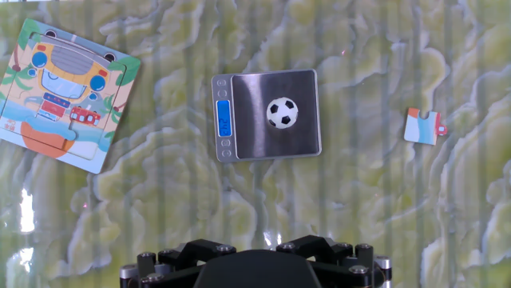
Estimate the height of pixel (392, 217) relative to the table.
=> It's 0.0 cm up.
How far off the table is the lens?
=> The camera is at 45.5 cm.
